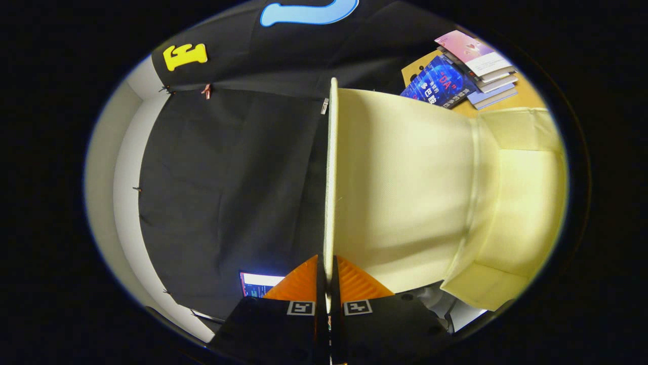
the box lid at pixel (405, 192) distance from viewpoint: 17 cm
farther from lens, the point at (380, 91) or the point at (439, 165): The point at (380, 91)
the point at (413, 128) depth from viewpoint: 16 cm
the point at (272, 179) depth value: 73 cm
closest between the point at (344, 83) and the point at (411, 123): The point at (411, 123)
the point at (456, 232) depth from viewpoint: 19 cm
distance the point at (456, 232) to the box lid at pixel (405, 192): 13 cm
